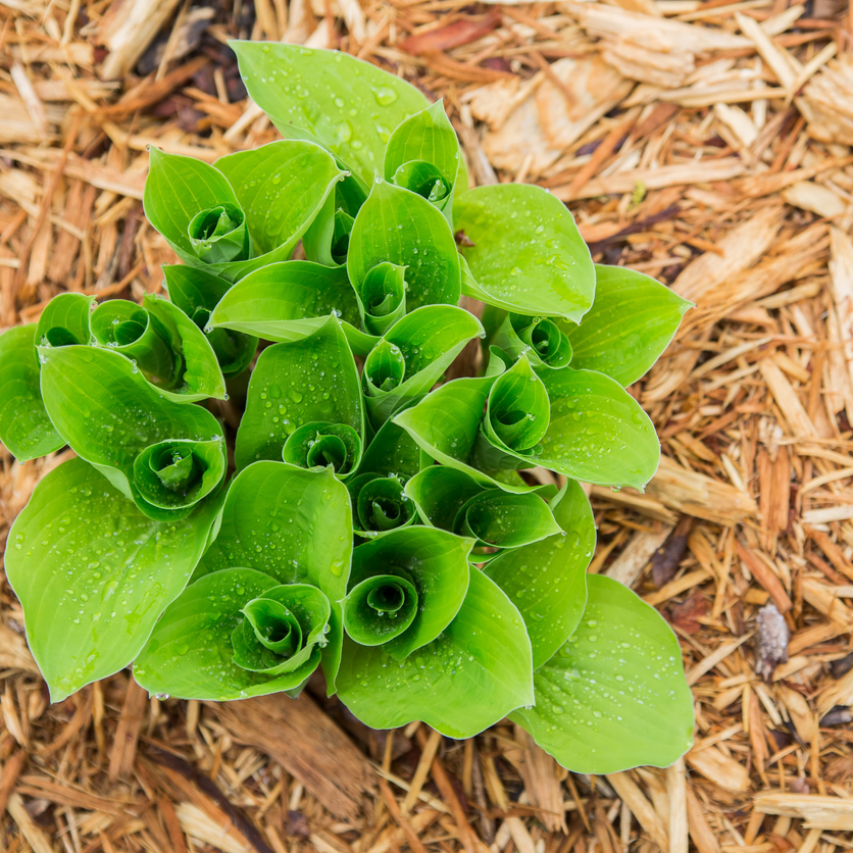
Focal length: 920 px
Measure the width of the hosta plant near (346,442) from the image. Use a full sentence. The hosta plant near (346,442) is approximately 272 millimeters in width.
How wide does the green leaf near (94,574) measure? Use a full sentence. Edge to edge, the green leaf near (94,574) spans 80 millimeters.
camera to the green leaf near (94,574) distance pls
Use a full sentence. The camera is separated from the green leaf near (94,574) by 345 millimeters.
